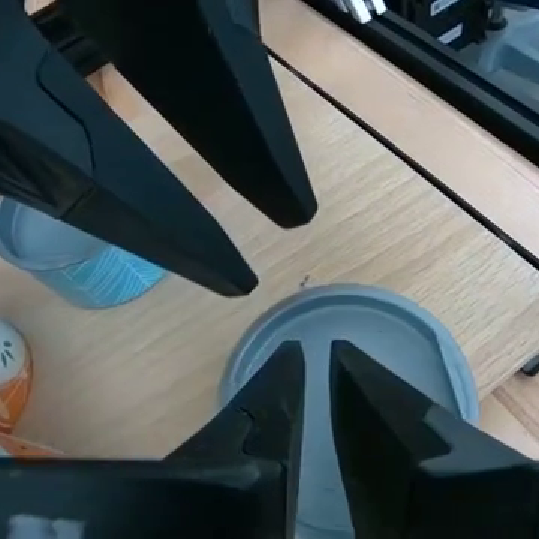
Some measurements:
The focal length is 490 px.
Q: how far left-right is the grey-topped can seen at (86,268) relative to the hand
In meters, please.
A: Left: 0.073 meters.
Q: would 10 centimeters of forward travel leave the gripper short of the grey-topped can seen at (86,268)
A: No.
